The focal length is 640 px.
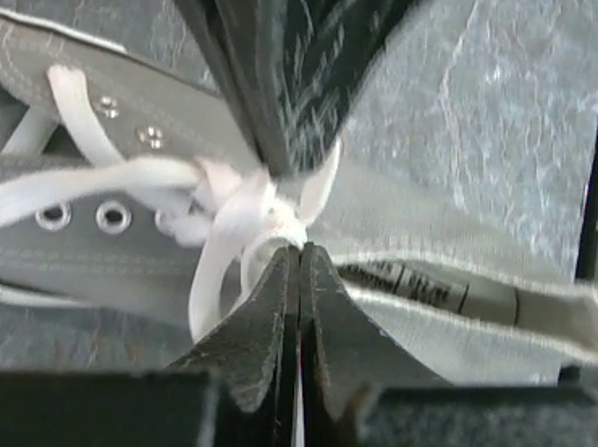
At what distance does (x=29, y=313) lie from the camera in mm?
211

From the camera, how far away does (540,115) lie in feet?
0.882

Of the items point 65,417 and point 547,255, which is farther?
point 547,255

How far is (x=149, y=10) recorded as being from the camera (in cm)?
23.7

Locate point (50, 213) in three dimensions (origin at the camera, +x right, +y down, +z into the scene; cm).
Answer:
(-6.8, -0.3, 17.4)

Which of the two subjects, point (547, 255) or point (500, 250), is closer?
point (500, 250)

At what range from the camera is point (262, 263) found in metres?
0.141

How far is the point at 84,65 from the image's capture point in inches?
7.55

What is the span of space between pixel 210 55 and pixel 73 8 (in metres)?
0.154

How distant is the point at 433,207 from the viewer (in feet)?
0.662

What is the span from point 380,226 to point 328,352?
10.4cm

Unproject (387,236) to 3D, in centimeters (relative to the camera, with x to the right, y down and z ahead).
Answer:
(2.6, 0.4, 18.7)

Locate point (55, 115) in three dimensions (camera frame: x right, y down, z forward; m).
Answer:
(-0.066, -0.030, 0.172)

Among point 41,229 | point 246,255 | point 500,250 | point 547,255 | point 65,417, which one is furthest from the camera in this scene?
point 547,255

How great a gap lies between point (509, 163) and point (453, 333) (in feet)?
0.349

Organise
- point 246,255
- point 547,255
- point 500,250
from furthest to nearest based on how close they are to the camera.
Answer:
point 547,255 → point 500,250 → point 246,255

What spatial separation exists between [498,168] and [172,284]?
14.8cm

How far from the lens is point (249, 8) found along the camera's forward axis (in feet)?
0.262

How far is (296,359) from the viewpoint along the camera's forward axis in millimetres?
92

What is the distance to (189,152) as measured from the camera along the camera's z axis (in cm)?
18.2

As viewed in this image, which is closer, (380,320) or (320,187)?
(320,187)

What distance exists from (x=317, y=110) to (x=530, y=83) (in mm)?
189
